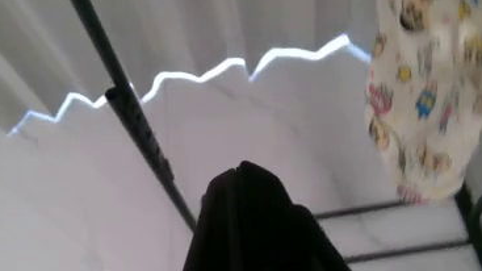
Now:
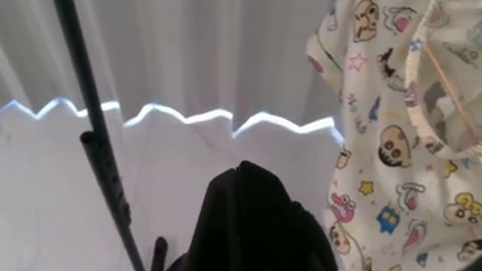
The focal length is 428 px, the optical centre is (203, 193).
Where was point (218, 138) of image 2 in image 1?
[236, 86]
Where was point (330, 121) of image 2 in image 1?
[345, 39]
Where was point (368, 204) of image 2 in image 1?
[407, 92]
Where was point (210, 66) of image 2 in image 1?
[210, 14]
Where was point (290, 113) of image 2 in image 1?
[303, 41]
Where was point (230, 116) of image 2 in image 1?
[242, 62]
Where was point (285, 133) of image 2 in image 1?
[301, 63]
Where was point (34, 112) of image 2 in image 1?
[52, 116]
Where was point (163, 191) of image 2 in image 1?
[195, 152]
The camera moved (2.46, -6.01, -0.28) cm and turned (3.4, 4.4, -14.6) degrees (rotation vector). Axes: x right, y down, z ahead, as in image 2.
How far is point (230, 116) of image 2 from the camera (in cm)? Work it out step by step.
Same point in image 1: (242, 62)
Lens distortion: small
Corrected for the turn = (242, 62) rotated by (-3.4, -4.4, 14.6) degrees = (237, 99)
Shift in y = 99 - 116 = -17 px
Pixels from centre = 99 - 193 = -94 px
Depth = (focal length · move down - pixels from centre · move ahead) / shift = (428 · (-6.01) - (-94) · (-0.28)) / (-17) = (-2572.28 - 26.32) / (-17) = -2598.6 / (-17) = 152.9 cm
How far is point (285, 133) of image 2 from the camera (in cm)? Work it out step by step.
Same point in image 1: (301, 63)
Lens distortion: small
Corrected for the turn = (301, 63) rotated by (-3.4, -4.4, 14.6) degrees = (291, 116)
Shift in y = 116 - 133 = -17 px
Pixels from centre = 116 - 193 = -77 px
Depth = (focal length · move down - pixels from centre · move ahead) / shift = (428 · (-6.01) - (-77) · (-0.28)) / (-17) = (-2572.28 - 21.56) / (-17) = -2593.84 / (-17) = 152.6 cm
